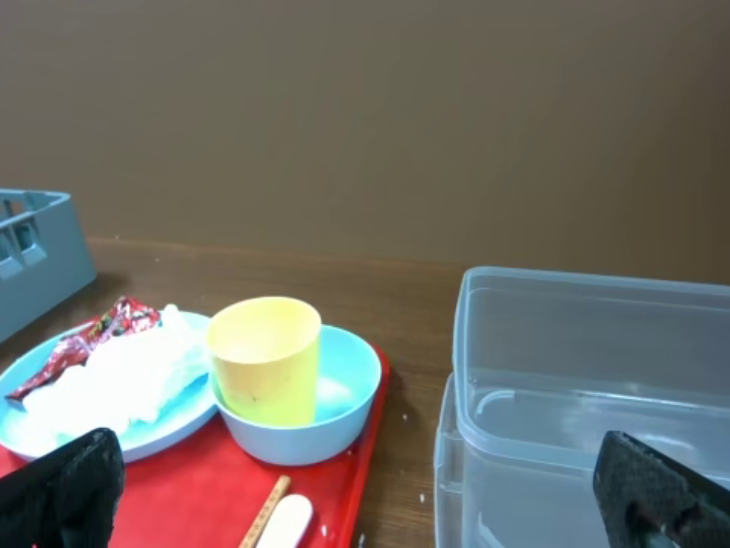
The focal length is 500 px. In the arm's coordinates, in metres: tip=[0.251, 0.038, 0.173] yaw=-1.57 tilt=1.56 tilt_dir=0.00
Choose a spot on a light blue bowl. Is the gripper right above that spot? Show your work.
Light blue bowl: pixel (291, 446)
Going straight down, the gripper lands: below the picture
Offset right in the picture ~ -0.042 m
Offset up in the picture ~ 0.162 m
Picture right, in the arm's axes = (cos(yaw), sin(yaw)) = (cos(-1.57), sin(-1.57)) = (0.001, -1.000)
Picture up, in the arm's axes = (-sin(yaw), cos(yaw)) = (1.000, 0.001)
Move = offset right * picture right + offset up * picture up = -0.042 * (0.001, -1.000) + 0.162 * (1.000, 0.001) = (0.162, 0.042) m
Target = tip + move = (0.251, 0.038) + (0.162, 0.042) = (0.413, 0.080) m
Distance to move = sqrt(0.162**2 + 0.042**2) = 0.167 m
Lined up (within 0.02 m)? 0.167 >= 0.02, so no
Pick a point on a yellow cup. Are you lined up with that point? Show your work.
Yellow cup: pixel (263, 332)
Going straight down, the gripper lands: below the picture
Offset right in the picture ~ -0.067 m
Offset up in the picture ~ 0.223 m
Picture right, in the arm's axes = (cos(yaw), sin(yaw)) = (cos(-1.57), sin(-1.57)) = (0.001, -1.000)
Picture up, in the arm's axes = (-sin(yaw), cos(yaw)) = (1.000, 0.001)
Move = offset right * picture right + offset up * picture up = -0.067 * (0.001, -1.000) + 0.223 * (1.000, 0.001) = (0.223, 0.067) m
Target = tip + move = (0.251, 0.038) + (0.223, 0.067) = (0.474, 0.105) m
Distance to move = sqrt(0.223**2 + 0.067**2) = 0.233 m
Lined up (within 0.02 m)? 0.233 >= 0.02, so no
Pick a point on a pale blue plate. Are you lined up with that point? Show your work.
Pale blue plate: pixel (189, 410)
Going straight down, the gripper lands: below the picture
Offset right in the picture ~ -0.126 m
Offset up in the picture ~ 0.215 m
Picture right, in the arm's axes = (cos(yaw), sin(yaw)) = (cos(-1.57), sin(-1.57)) = (0.001, -1.000)
Picture up, in the arm's axes = (-sin(yaw), cos(yaw)) = (1.000, 0.001)
Move = offset right * picture right + offset up * picture up = -0.126 * (0.001, -1.000) + 0.215 * (1.000, 0.001) = (0.215, 0.126) m
Target = tip + move = (0.251, 0.038) + (0.215, 0.126) = (0.466, 0.164) m
Distance to move = sqrt(0.215**2 + 0.126**2) = 0.249 m
Lined up (within 0.02 m)? 0.249 >= 0.02, so no
